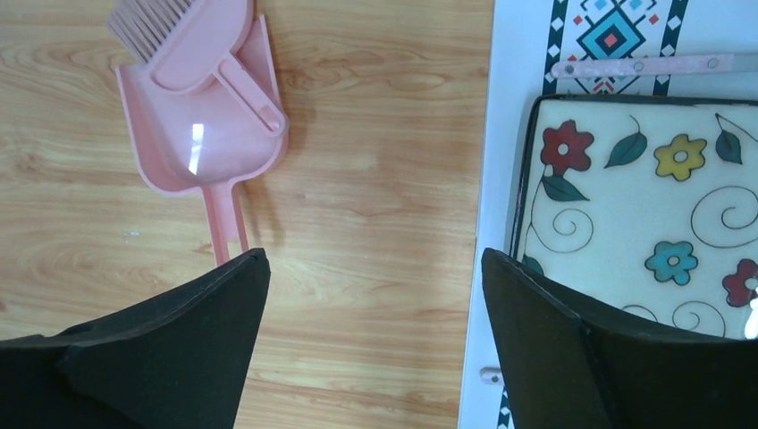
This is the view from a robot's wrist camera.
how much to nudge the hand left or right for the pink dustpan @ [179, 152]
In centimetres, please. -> 17.4 centimeters left
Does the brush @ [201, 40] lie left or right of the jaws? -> Left
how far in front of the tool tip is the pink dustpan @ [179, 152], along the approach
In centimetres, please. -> About 18.2 centimeters
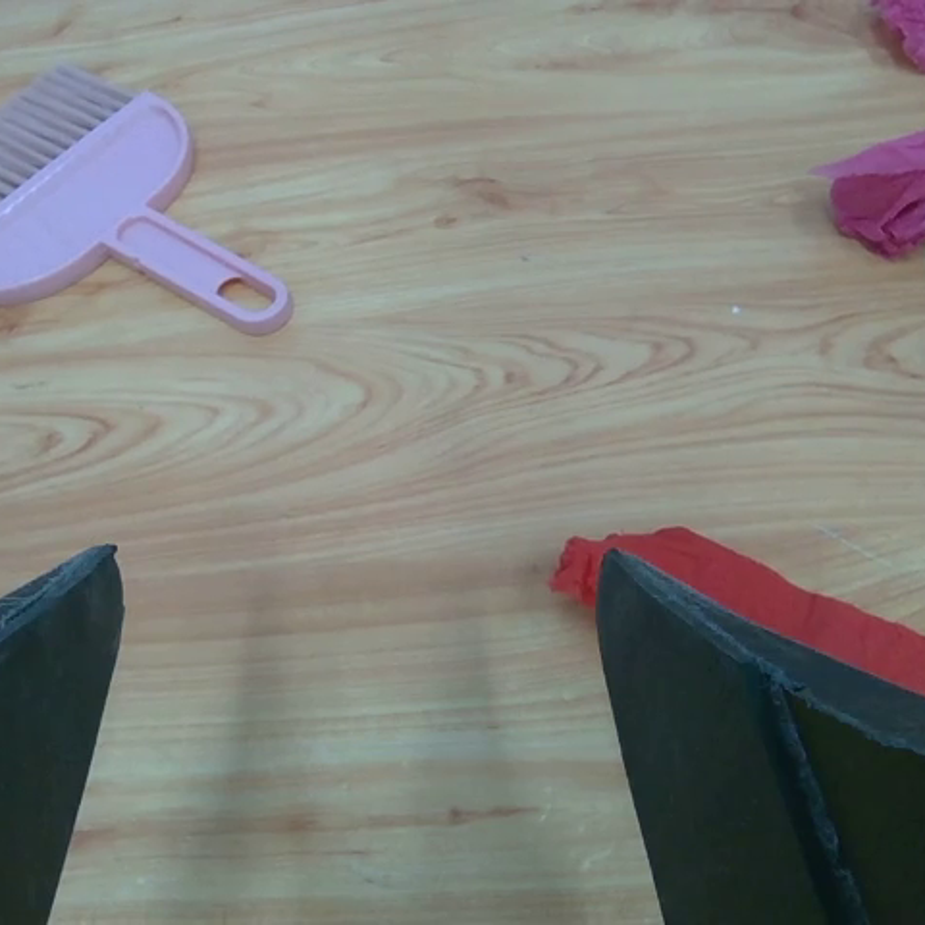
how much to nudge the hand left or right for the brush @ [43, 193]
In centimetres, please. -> 12.5 centimeters left
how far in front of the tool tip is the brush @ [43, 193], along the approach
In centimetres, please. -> About 20.8 centimeters
